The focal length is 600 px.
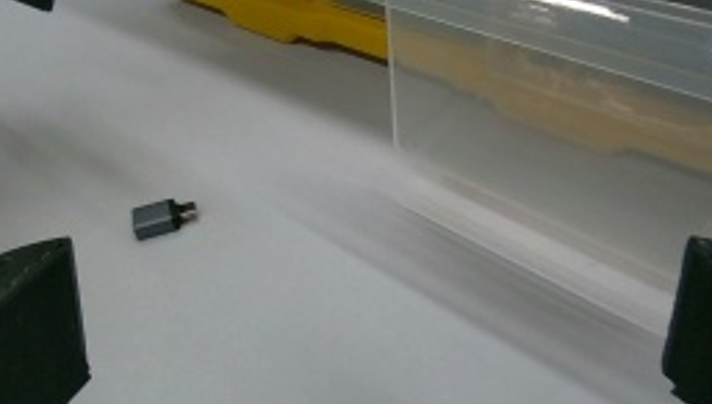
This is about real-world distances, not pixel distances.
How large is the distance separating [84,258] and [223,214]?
0.190 feet

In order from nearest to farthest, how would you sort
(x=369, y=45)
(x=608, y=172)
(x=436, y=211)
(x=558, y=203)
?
(x=608, y=172)
(x=558, y=203)
(x=436, y=211)
(x=369, y=45)

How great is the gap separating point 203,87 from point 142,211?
108 mm

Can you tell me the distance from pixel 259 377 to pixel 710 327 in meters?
0.142

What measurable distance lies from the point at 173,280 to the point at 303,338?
0.059 metres

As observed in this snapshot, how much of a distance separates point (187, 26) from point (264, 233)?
8.24 inches

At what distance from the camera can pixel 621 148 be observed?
0.576 ft

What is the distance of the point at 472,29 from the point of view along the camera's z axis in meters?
0.161

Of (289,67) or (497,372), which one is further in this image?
(289,67)

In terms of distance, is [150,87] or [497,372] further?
[150,87]

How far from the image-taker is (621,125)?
0.557 ft

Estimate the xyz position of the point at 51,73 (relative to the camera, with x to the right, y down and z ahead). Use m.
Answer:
(-0.184, -0.078, 0.353)

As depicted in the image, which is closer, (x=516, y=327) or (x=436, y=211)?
(x=516, y=327)

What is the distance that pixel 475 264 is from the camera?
218mm

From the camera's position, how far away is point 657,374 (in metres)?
0.181

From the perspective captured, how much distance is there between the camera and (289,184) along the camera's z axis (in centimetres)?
26.0

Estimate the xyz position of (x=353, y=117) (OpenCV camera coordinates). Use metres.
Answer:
(-0.002, -0.041, 0.293)

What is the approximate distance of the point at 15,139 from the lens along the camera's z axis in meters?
0.303

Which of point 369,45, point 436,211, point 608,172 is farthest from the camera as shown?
point 369,45

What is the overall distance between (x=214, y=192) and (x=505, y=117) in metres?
0.129

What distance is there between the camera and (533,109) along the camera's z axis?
0.605 ft

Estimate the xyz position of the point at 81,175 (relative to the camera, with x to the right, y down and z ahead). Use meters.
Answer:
(-0.129, -0.012, 0.276)

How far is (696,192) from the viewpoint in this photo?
0.167 m
